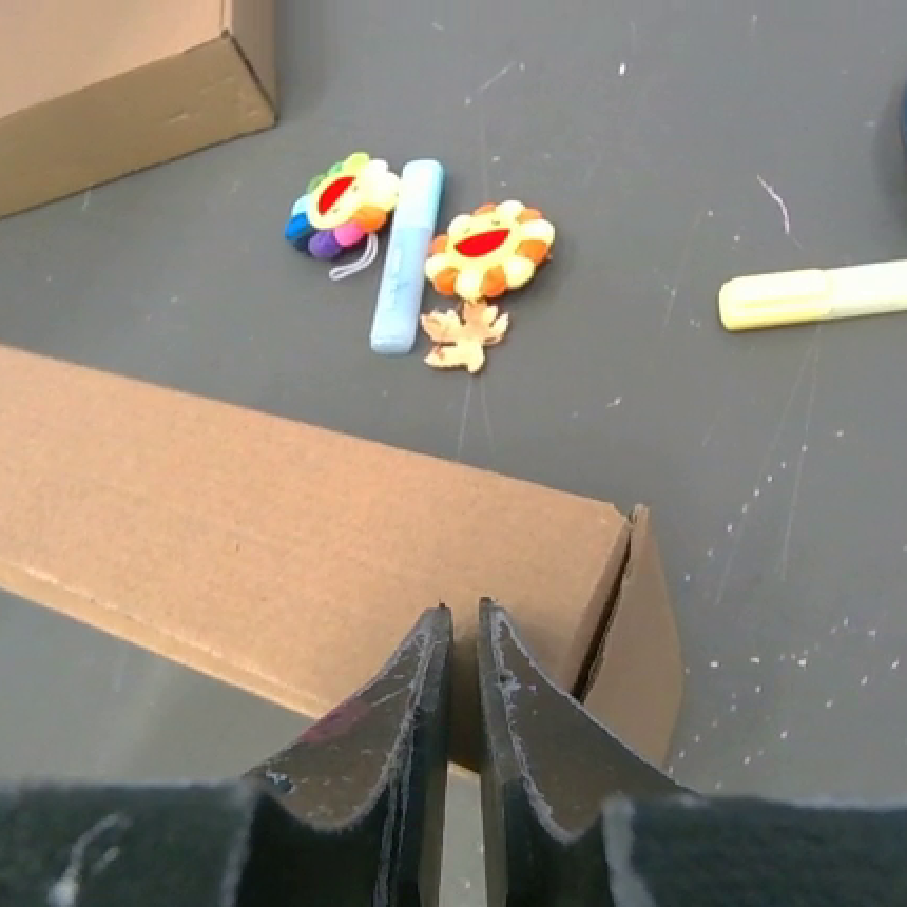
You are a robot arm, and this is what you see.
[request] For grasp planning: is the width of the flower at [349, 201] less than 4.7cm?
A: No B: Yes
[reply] A
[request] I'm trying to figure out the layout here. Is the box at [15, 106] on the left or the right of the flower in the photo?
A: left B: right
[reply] A
